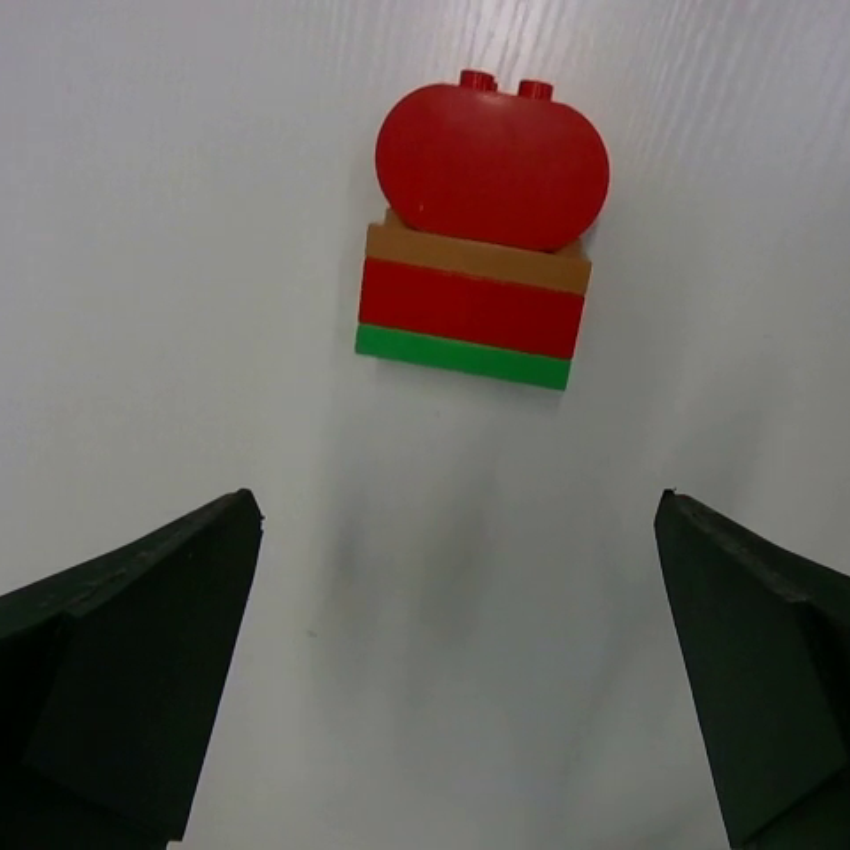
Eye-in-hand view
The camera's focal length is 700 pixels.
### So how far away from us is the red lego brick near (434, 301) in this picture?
~20cm

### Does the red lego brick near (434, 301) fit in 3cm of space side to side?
Yes

